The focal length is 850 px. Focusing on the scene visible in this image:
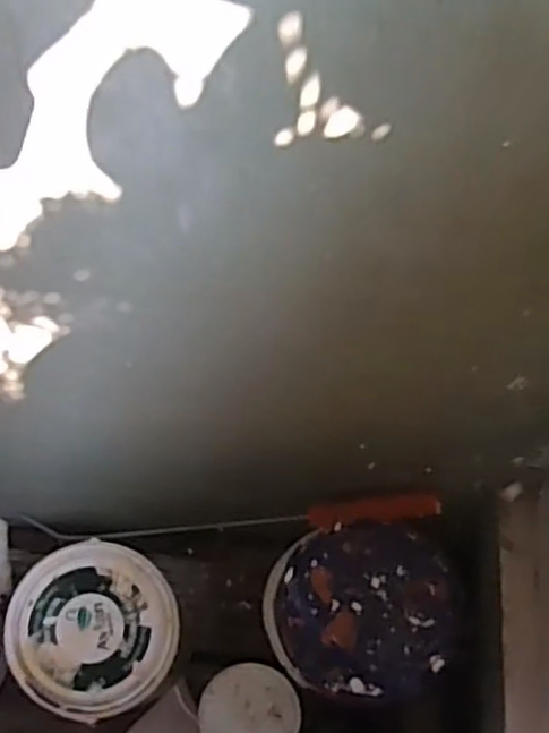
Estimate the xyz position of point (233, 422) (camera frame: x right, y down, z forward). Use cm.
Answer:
(-4.0, 5.5, 82.1)

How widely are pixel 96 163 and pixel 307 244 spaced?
14.4 cm

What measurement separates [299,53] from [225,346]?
0.982 feet

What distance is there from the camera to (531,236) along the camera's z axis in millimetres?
526

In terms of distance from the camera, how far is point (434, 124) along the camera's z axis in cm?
45.4

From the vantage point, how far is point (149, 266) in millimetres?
578

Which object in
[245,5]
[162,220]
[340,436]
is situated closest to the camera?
[245,5]

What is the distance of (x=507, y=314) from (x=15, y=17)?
0.358 meters

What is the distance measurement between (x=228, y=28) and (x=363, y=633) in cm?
48.0

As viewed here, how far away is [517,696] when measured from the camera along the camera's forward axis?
77.3 centimetres

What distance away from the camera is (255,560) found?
1.037m

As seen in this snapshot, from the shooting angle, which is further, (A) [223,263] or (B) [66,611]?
(B) [66,611]

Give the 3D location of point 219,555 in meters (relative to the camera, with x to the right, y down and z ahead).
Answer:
(-0.070, 0.239, 1.045)

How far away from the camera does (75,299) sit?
617mm

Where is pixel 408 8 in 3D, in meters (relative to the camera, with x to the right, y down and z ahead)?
(0.057, -0.151, 0.392)

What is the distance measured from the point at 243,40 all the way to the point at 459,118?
0.379 feet

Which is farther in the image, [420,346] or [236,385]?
[236,385]

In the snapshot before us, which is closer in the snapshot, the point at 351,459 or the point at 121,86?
the point at 121,86

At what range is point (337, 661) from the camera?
2.238 feet

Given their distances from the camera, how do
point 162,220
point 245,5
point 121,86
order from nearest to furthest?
point 245,5
point 121,86
point 162,220

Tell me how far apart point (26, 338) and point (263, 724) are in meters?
0.473

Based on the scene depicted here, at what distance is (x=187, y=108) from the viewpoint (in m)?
0.449

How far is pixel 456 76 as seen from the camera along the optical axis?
426 mm
